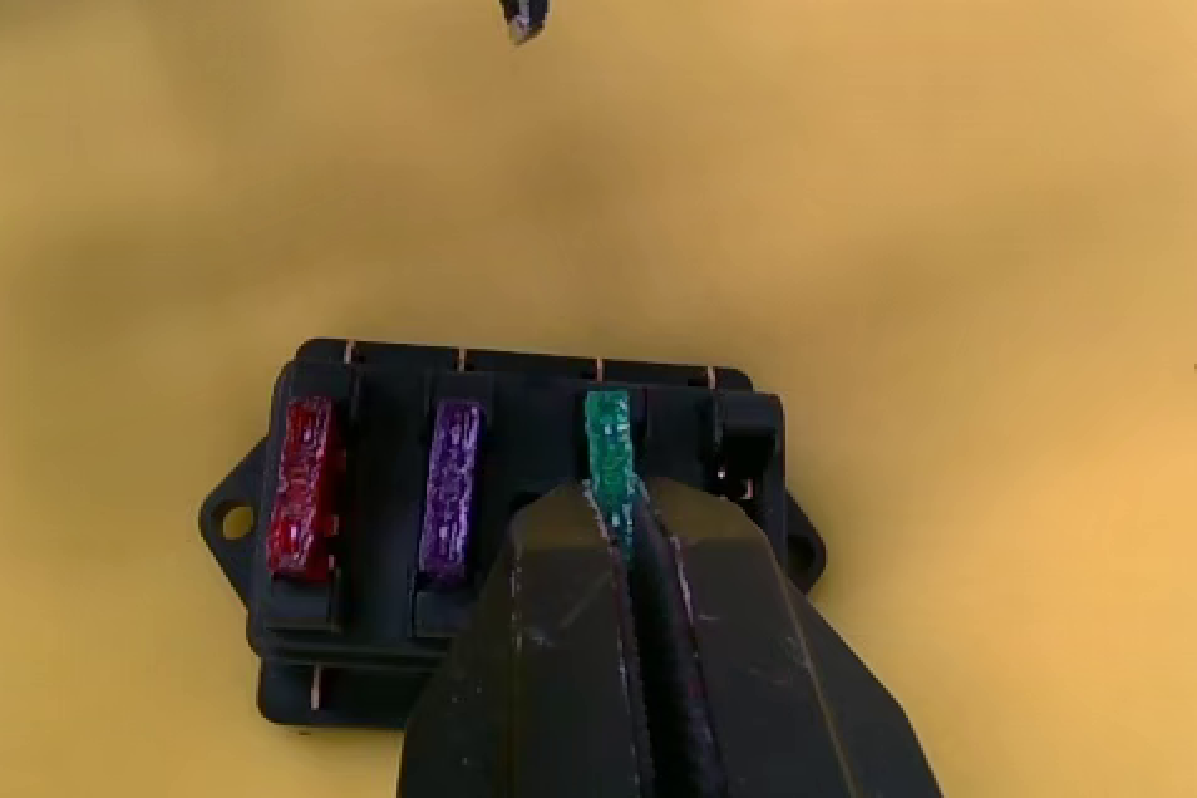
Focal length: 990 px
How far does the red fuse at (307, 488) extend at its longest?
around 2.2cm
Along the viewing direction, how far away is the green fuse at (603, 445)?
around 10.7cm
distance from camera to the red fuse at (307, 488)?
around 11.3cm
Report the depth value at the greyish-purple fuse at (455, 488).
around 11.6cm
